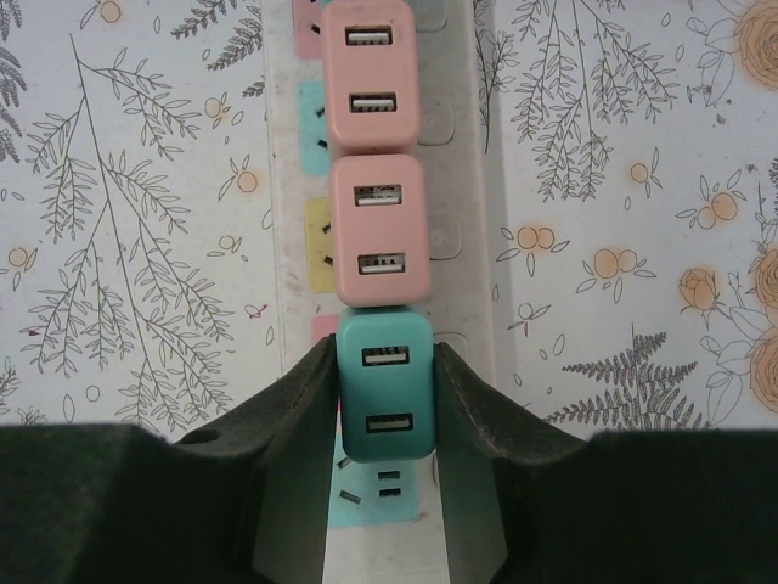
Should the scuffed white plastic power strip go down or up in the frame in order to reach the glossy teal plug? Format: JSON

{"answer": "down"}

In the robot's view, is the glossy teal plug wider than 2 in? Format: JSON

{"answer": false}

